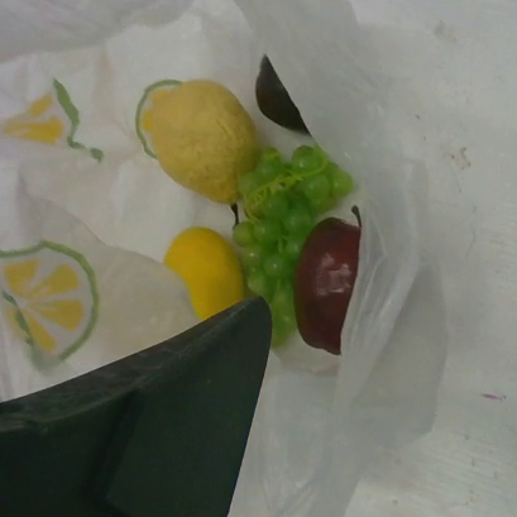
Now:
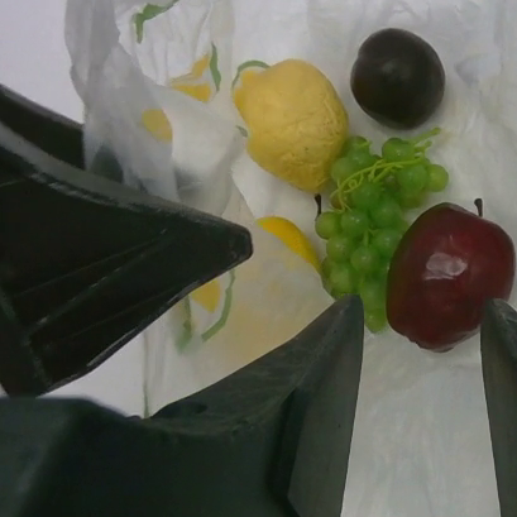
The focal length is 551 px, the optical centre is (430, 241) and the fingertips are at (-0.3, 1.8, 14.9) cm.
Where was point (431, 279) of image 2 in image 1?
[321, 287]
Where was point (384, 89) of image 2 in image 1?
[282, 103]
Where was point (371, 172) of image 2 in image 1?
[273, 185]
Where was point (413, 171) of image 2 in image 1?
[315, 181]
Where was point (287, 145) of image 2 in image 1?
[188, 164]
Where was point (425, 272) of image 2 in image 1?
[315, 281]
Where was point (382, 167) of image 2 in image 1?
[284, 180]
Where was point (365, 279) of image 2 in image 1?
[282, 283]
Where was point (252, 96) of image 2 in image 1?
[152, 121]
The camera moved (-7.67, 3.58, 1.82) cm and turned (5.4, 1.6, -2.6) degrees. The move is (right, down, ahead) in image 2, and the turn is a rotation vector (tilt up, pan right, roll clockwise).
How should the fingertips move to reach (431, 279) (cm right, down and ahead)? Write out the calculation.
Match in image 1: (321, 287)
Lens distortion: small
Corrected for the turn = (321, 287) rotated by (-5.4, -1.6, 2.6) degrees = (300, 335)
Disparity in x = 300 - 431 = -131 px
Pixels from centre = 300 - 430 = -130 px
Depth = (focal length × move right - pixels from centre × move ahead) / disparity = (551 × (-7.67) - (-130) × 1.82) / (-131) = (-4226.17 - (-236.6)) / (-131) = -3989.57 / (-131) = 30.5 cm
Right of the camera = (x - centre x) × depth / focal length = (431 - 430) × 30.5 / 551 = 0.1 cm
Down from the camera = (y - centre y) × depth / focal length = (279 - 241) × 30.5 / 551 = 2.1 cm
From the fingertips = (right, down, depth) - fingertips = (0.1, 2.1, 30.5) - (-0.3, 1.8, 14.9) = (0.4, 0.3, 15.6) cm
Would the fingertips close on that exact spot? no
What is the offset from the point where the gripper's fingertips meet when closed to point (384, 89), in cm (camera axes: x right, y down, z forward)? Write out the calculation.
Match in image 1: (282, 103)
Lens distortion: small
Corrected for the turn = (282, 103) rotated by (-5.4, -1.6, 2.6) degrees = (274, 149)
Disparity in x = 274 - 384 = -110 px
Pixels from centre = 274 - 430 = -156 px
Depth = (focal length × move right - pixels from centre × move ahead) / disparity = (551 × (-7.67) - (-156) × 1.82) / (-110) = (-4226.17 - (-283.92)) / (-110) = -3942.25 / (-110) = 35.8 cm
Right of the camera = (x - centre x) × depth / focal length = (384 - 430) × 35.8 / 551 = -3.0 cm
Down from the camera = (y - centre y) × depth / focal length = (89 - 241) × 35.8 / 551 = -9.9 cm
From the fingertips = (right, down, depth) - fingertips = (-3.0, -9.9, 35.8) - (-0.3, 1.8, 14.9) = (-2.7, -11.7, 20.9) cm
Would the fingertips close on that exact spot? no
